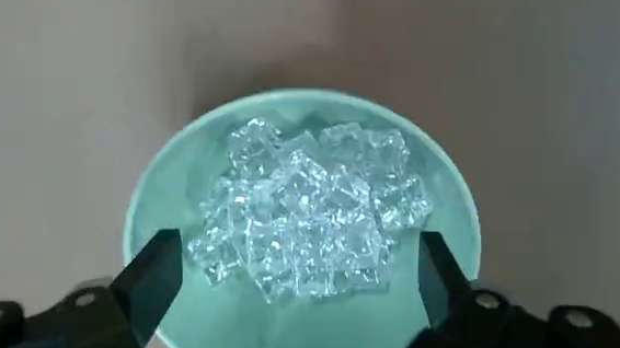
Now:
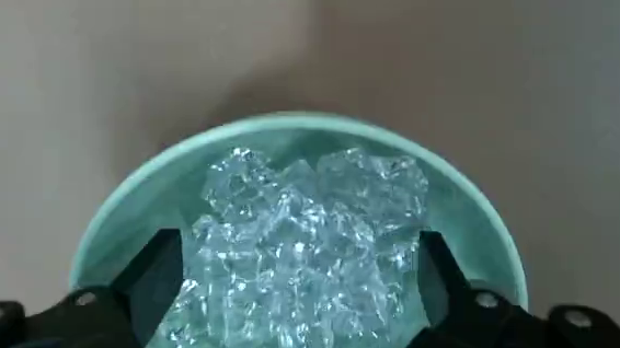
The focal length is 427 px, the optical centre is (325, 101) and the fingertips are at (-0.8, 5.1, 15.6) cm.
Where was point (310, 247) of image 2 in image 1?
[314, 199]
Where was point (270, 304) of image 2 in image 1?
[283, 243]
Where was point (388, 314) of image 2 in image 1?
[379, 258]
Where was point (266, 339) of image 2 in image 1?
[281, 270]
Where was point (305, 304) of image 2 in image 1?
[312, 244]
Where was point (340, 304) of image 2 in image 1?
[340, 246]
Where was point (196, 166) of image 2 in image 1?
[222, 133]
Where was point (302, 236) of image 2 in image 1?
[309, 189]
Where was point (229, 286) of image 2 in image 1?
[248, 229]
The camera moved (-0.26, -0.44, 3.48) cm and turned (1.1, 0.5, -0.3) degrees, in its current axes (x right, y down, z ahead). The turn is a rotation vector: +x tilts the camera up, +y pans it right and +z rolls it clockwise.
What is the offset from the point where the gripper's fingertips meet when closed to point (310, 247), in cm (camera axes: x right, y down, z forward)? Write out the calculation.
Match in image 1: (314, 199)
Lens distortion: small
Corrected for the turn = (314, 199) rotated by (-1.1, -0.5, 0.3) degrees = (310, 208)
Shift in y = 208 - 247 = -39 px
Pixels from centre = 208 - 101 = 107 px
Depth = (focal length * move down - pixels from centre * move ahead) / shift = (427 * (-0.44) - 107 * 3.48) / (-39) = (-187.88 - 372.36) / (-39) = -560.24 / (-39) = 14.4 cm
Right of the camera = (x - centre x) * depth / focal length = (310 - 325) * 14.4 / 427 = -0.5 cm
Down from the camera = (y - centre y) * depth / focal length = (247 - 101) * 14.4 / 427 = 4.9 cm
From the fingertips = (right, down, depth) - fingertips = (-0.5, 4.9, 14.4) - (-0.8, 5.1, 15.6) = (0.3, -0.2, -1.2) cm
Between the fingers? yes
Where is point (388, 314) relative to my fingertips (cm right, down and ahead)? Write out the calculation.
Match in image 1: (379, 258)
Lens distortion: small
Corrected for the turn = (379, 258) rotated by (-1.1, -0.5, 0.3) degrees = (375, 267)
Shift in y = 267 - 314 = -47 px
Pixels from centre = 267 - 101 = 166 px
Depth = (focal length * move down - pixels from centre * move ahead) / shift = (427 * (-0.44) - 166 * 3.48) / (-47) = (-187.88 - 577.68) / (-47) = -765.56 / (-47) = 16.3 cm
Right of the camera = (x - centre x) * depth / focal length = (388 - 325) * 16.3 / 427 = 2.4 cm
Down from the camera = (y - centre y) * depth / focal length = (314 - 101) * 16.3 / 427 = 8.1 cm
From the fingertips = (right, down, depth) - fingertips = (2.4, 8.1, 16.3) - (-0.8, 5.1, 15.6) = (3.2, 3.0, 0.7) cm
Between the fingers? no
